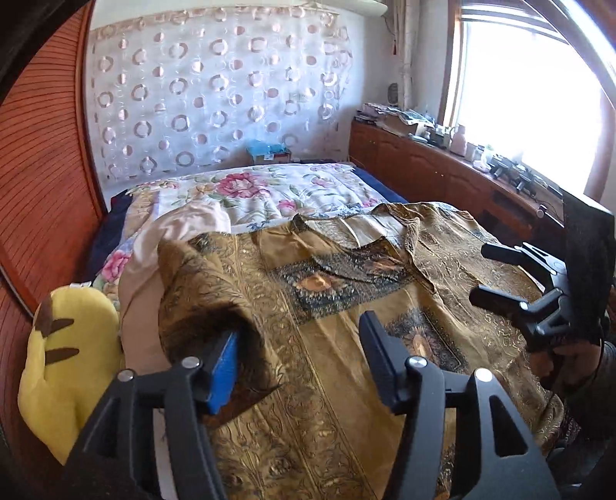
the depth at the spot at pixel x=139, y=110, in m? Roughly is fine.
1.20 m.
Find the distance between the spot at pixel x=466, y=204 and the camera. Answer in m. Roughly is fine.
1.20 m.
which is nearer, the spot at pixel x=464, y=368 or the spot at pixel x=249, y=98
The spot at pixel x=464, y=368.
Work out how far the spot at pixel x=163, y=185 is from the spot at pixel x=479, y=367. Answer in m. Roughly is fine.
1.34 m.
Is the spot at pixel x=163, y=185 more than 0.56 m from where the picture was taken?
Yep.
